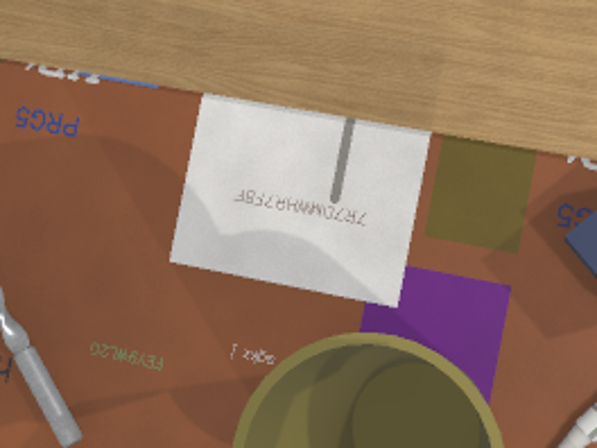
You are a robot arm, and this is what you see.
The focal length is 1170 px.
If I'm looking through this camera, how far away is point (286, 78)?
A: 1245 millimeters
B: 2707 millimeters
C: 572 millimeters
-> A
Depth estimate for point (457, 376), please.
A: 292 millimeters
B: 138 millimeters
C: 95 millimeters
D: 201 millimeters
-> A
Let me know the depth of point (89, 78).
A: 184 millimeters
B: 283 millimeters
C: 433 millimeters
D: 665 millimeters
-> C
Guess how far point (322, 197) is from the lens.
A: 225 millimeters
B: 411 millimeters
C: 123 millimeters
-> B
